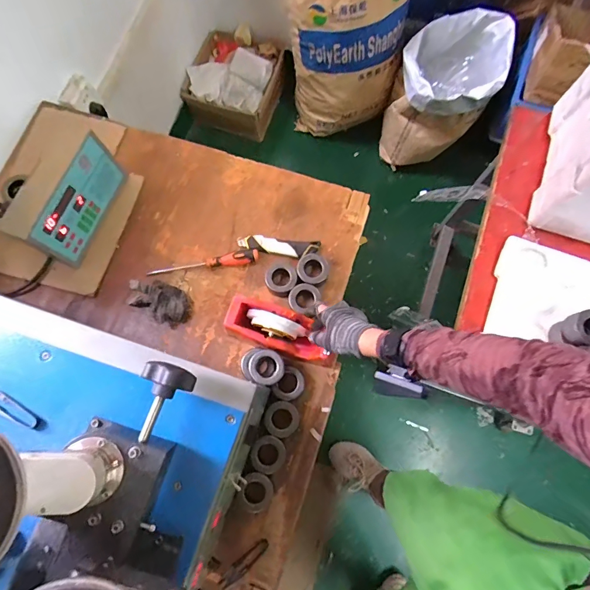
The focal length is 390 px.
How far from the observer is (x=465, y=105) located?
118.8 cm

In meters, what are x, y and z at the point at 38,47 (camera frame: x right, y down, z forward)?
(-0.558, -0.539, 0.841)

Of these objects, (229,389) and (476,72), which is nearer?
(229,389)

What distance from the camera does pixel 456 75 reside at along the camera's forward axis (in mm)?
1289

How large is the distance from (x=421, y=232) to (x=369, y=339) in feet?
3.402

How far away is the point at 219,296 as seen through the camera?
2.518 feet

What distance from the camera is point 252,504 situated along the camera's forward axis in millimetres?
643

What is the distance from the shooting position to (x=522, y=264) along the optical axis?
2.444 feet

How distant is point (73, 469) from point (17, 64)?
860 millimetres

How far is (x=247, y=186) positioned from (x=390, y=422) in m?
0.929

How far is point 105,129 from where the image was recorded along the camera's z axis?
0.828 m

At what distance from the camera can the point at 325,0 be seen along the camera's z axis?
107.3cm

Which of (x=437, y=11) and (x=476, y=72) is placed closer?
(x=476, y=72)

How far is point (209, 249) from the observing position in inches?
31.06

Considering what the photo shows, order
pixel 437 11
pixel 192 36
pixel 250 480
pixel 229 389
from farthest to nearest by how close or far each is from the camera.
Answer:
pixel 437 11
pixel 192 36
pixel 250 480
pixel 229 389

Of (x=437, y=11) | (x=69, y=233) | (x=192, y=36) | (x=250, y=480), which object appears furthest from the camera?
(x=437, y=11)

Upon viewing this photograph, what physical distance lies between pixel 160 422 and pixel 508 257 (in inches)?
26.97

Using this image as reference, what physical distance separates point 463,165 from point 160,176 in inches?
41.47

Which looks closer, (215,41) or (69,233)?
(69,233)

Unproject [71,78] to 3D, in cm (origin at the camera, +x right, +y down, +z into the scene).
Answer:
(-54.0, -52.2, 93.3)

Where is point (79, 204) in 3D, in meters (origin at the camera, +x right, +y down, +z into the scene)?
(-0.402, -0.169, 0.723)

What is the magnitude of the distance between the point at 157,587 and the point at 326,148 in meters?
1.477

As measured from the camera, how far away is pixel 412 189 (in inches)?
57.68
